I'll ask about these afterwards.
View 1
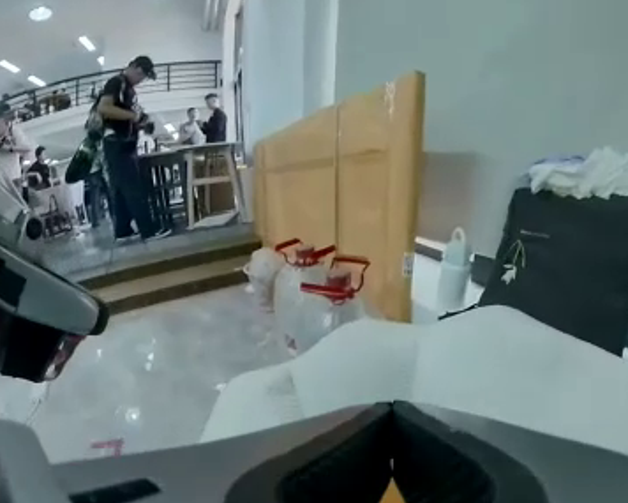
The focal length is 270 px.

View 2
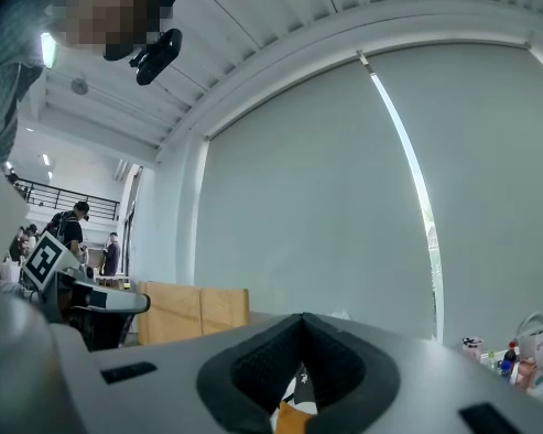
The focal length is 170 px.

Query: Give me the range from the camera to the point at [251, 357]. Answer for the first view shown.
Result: 1.199 m
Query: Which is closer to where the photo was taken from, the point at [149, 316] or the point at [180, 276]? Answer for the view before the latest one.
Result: the point at [149, 316]
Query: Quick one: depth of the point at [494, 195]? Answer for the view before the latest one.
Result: 0.637 m
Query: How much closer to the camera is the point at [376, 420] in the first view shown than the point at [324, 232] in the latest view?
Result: 0.772 m
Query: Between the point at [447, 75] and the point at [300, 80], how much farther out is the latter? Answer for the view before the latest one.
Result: 0.581 m
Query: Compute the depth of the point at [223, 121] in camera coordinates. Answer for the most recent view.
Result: 1.657 m
